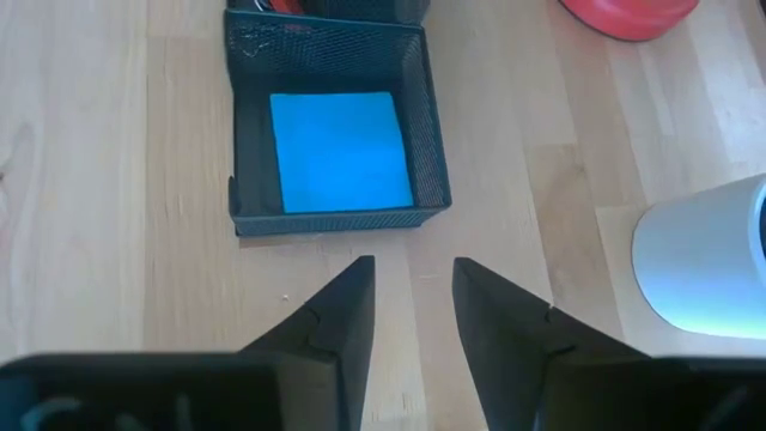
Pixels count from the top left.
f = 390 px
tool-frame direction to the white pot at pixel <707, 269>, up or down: Down.
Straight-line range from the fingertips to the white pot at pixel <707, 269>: 21.4 centimetres.
